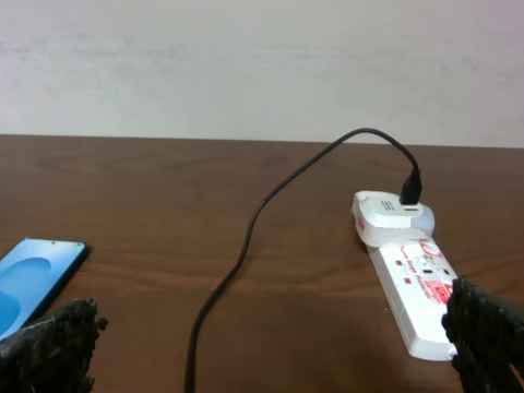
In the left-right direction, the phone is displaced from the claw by 21.1 cm left.
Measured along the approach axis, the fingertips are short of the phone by 16.1 cm.
